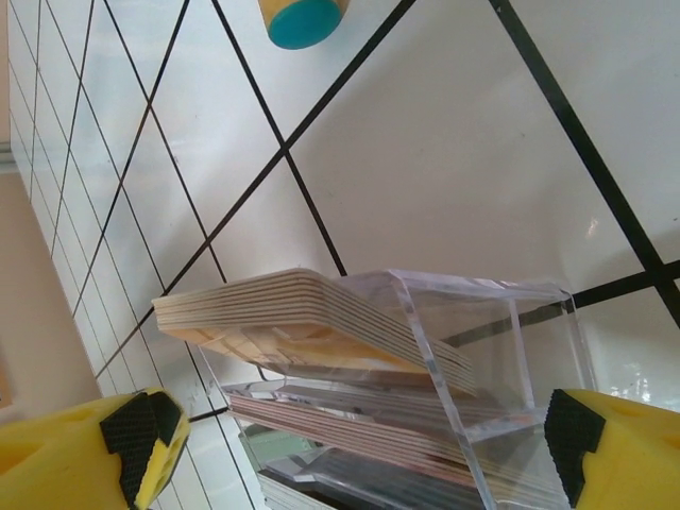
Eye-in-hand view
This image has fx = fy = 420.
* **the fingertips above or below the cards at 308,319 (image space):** below
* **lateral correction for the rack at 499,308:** right
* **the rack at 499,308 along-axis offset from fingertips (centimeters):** 3.6
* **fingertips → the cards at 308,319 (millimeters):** 31
